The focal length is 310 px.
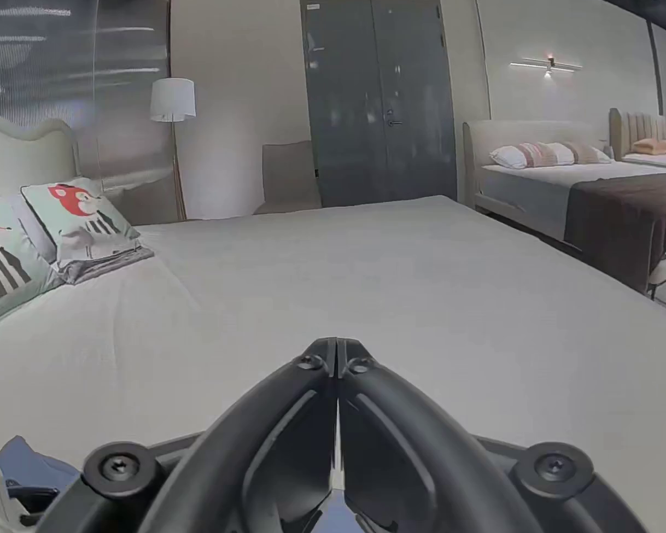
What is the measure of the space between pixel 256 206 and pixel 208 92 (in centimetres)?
122.9

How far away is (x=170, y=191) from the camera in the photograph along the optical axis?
8.512ft

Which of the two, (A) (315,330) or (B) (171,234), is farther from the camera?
(B) (171,234)

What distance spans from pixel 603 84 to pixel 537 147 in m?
1.94

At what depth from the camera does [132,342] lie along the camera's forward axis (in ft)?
1.58

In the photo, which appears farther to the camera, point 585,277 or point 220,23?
point 220,23

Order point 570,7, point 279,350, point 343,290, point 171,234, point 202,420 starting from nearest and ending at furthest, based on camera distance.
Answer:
point 202,420 → point 279,350 → point 343,290 → point 171,234 → point 570,7

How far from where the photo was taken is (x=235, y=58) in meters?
2.40

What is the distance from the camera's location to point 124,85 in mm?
1744

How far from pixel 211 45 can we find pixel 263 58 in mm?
573

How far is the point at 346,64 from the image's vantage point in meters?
2.48

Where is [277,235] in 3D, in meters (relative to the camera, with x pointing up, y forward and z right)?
(0.105, 1.065, -0.193)

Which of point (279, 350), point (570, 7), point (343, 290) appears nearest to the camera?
point (279, 350)

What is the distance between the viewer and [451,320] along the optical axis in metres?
0.48

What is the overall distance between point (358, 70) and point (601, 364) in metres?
2.96

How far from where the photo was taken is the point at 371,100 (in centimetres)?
261.9

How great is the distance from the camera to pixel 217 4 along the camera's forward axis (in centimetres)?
217.3

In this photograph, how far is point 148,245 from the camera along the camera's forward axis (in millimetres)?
1067

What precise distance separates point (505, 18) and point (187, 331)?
12.611ft

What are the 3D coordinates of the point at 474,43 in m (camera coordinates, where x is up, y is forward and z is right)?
(2.226, 2.383, 1.471)

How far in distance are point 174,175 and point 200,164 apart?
0.928ft

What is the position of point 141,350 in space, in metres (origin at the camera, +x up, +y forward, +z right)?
(-0.156, 0.462, -0.322)
